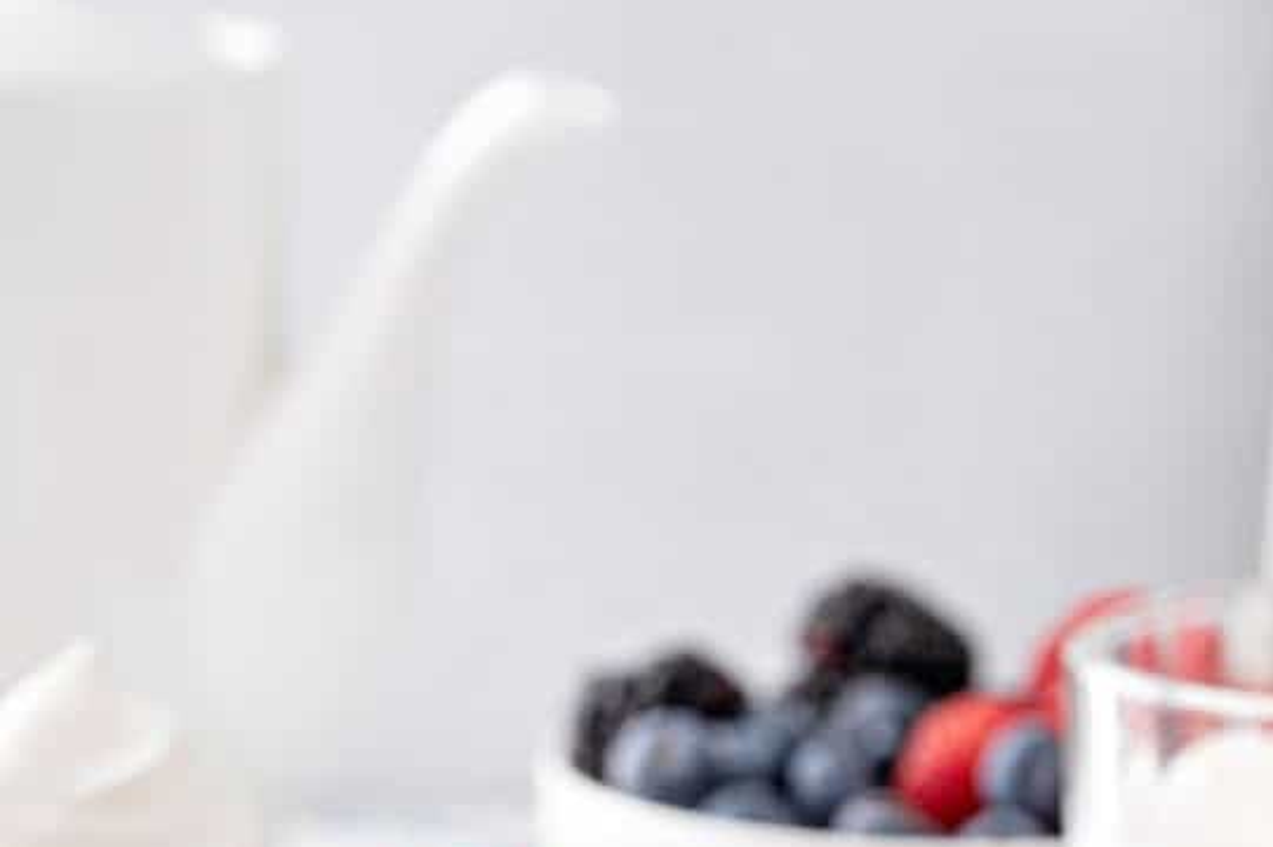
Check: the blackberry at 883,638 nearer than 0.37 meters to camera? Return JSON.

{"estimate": false}

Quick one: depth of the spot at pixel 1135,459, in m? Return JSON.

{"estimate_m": 1.206}

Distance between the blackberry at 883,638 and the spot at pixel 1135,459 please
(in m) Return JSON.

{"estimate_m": 0.334}

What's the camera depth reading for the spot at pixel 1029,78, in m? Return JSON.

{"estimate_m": 1.162}

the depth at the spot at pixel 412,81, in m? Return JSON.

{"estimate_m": 1.145}

